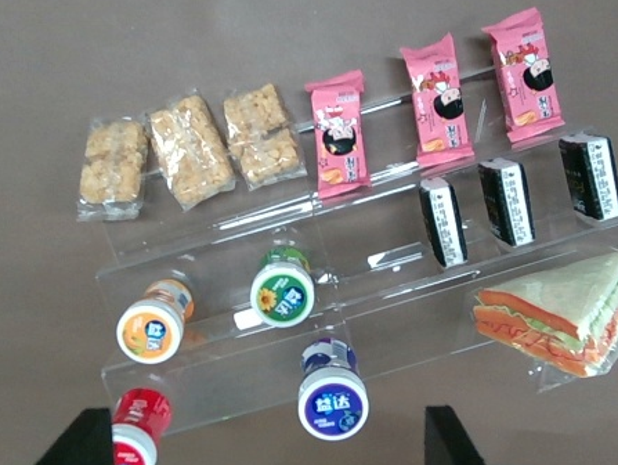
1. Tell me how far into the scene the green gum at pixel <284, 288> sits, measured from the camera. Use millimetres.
458 mm
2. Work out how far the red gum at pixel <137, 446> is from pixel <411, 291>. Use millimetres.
316 mm
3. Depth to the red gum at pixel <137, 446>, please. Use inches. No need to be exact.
16 in
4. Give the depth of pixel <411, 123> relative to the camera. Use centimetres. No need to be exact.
60 cm
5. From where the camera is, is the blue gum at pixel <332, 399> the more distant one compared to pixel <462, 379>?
no
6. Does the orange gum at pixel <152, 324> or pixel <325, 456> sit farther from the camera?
pixel <325, 456>
